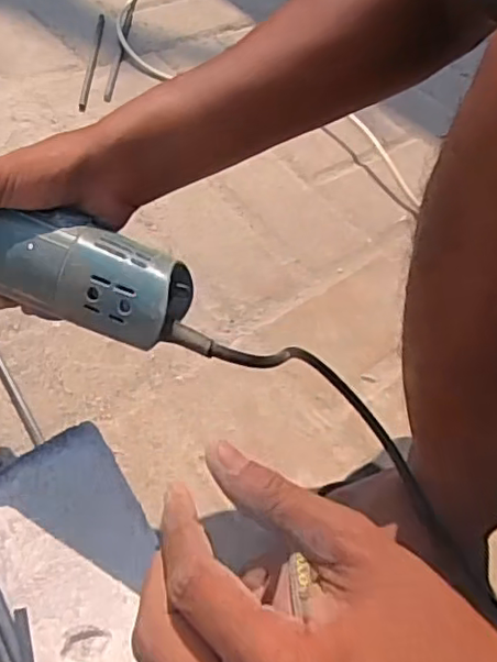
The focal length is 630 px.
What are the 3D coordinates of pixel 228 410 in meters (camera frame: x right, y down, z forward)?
(-0.021, 0.060, 0.571)

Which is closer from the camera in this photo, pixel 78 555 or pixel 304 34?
pixel 304 34

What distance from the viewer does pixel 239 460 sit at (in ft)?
0.901

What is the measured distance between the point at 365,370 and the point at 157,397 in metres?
0.200

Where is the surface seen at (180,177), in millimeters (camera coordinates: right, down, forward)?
(-42, -96, 382)

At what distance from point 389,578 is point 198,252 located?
1.452 ft

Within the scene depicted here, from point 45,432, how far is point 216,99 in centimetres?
30.8

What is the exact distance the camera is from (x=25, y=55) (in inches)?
30.86

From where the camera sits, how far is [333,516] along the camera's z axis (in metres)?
0.268

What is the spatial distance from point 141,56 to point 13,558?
26.83 inches

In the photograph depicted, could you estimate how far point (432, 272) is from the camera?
0.949 ft

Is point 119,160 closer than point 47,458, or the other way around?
point 119,160

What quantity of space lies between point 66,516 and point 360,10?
0.356 m

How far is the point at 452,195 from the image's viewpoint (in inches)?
10.11

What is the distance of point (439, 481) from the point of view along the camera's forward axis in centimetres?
44.9

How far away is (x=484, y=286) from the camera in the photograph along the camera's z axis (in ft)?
0.903

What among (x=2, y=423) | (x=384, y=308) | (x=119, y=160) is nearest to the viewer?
(x=119, y=160)

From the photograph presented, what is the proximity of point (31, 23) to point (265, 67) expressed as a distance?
2.141 ft

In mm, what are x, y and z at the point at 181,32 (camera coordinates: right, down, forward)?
(-99, -461, 904)

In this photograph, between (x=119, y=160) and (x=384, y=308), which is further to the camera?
(x=384, y=308)

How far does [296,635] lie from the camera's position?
240 millimetres

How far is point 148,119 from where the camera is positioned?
1.156ft

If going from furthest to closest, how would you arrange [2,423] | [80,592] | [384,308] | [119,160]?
[384,308], [2,423], [80,592], [119,160]
